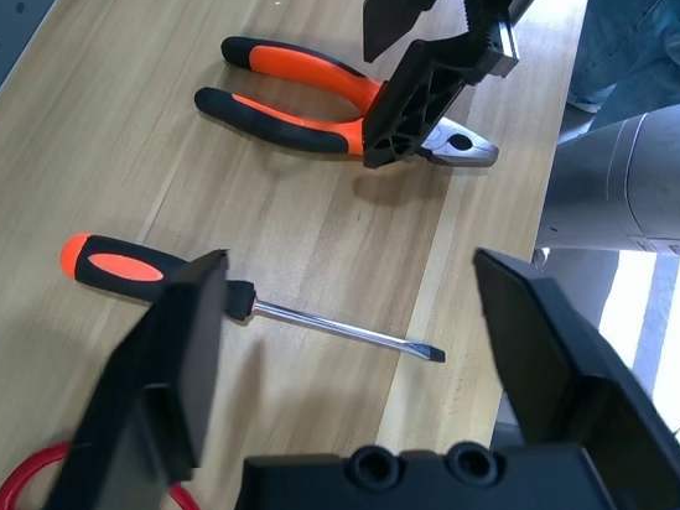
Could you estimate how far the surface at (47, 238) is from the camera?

~24.9 centimeters

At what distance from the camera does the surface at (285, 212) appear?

~26.0 centimeters

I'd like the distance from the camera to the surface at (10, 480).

~21.2 centimeters

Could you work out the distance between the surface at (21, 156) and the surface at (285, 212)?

~14.3 centimeters

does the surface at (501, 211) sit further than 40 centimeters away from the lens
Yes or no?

no

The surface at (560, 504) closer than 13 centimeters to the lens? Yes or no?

yes

